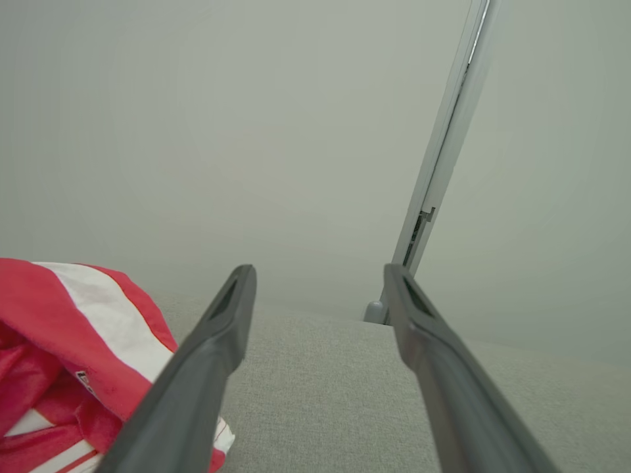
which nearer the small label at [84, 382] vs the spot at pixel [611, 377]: small label at [84, 382]
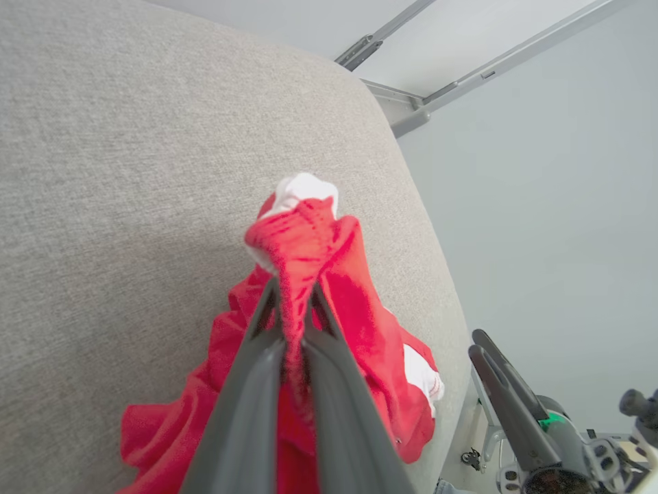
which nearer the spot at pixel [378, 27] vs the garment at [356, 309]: garment at [356, 309]
